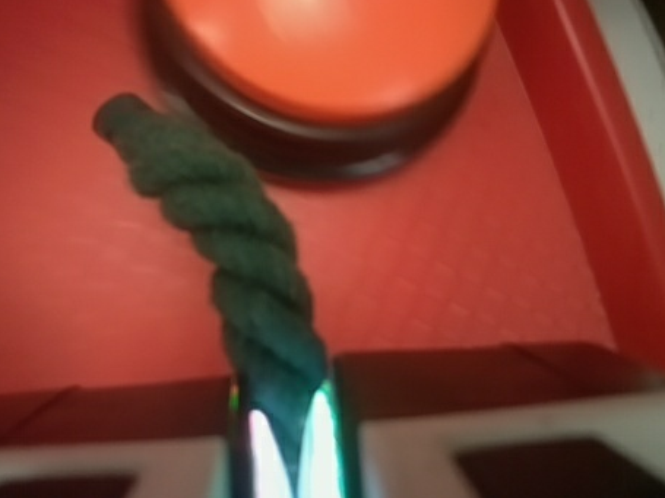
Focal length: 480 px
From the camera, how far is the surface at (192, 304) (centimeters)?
I'd estimate 11.6 cm.
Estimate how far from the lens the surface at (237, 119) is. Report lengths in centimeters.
Somewhere near 9.8 cm.
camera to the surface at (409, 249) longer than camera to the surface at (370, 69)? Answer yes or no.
Yes.
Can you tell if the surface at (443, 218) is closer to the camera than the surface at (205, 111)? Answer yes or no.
No.
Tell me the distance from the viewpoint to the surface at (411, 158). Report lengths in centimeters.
Around 13.0 cm.
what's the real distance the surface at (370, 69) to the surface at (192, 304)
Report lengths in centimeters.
My estimate is 6.8 cm.
